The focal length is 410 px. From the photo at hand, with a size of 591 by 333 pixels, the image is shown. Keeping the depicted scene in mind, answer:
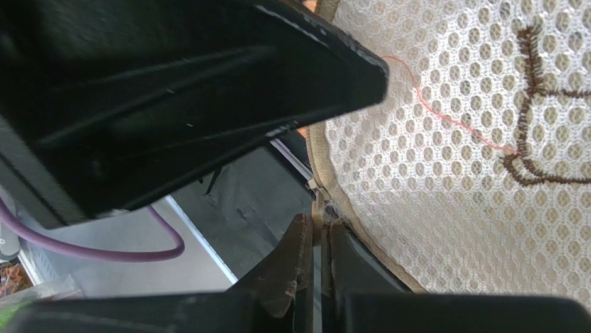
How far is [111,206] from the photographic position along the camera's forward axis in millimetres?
97

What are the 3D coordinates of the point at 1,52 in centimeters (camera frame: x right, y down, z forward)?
(-5.2, -2.0, 7.5)

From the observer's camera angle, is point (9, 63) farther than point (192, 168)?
No

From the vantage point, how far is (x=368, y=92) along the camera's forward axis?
0.337 ft

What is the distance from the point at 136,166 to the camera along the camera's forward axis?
3.99 inches

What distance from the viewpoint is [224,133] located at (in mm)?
103

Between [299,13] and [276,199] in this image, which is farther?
[276,199]

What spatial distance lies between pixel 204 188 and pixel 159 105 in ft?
0.887

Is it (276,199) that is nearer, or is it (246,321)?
(246,321)

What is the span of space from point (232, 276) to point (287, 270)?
0.907 ft

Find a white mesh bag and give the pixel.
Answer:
(538,191)

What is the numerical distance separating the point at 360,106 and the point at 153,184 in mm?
55

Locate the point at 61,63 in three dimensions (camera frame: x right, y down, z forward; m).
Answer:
(-0.047, -0.020, 0.084)

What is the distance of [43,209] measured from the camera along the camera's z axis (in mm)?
89

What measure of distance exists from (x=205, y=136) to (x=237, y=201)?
9.32 inches

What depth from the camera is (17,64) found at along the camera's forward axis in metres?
0.078

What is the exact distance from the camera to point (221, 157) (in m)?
0.102

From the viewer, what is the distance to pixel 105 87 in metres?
0.086
